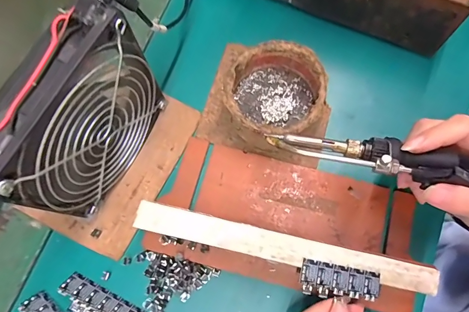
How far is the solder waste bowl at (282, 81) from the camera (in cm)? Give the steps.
Endpoints: (223, 86), (327, 86)
Actual size ≈ 8.8 cm
Size in the image = 327 − 223 = 104 px
Focal length ≈ 330 px
Distance = focal length × actual size ÷ size in the image = 330 × 8.8 ÷ 104 = 27.9 cm
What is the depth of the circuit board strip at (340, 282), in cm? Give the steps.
Endpoints: (299, 275), (379, 291)
Actual size ≈ 5.6 cm
Size in the image = √((379 − 299)² + (291 − 275)²) = 82 px
Distance = focal length × actual size ÷ size in the image = 330 × 5.6 ÷ 82 = 22.5 cm
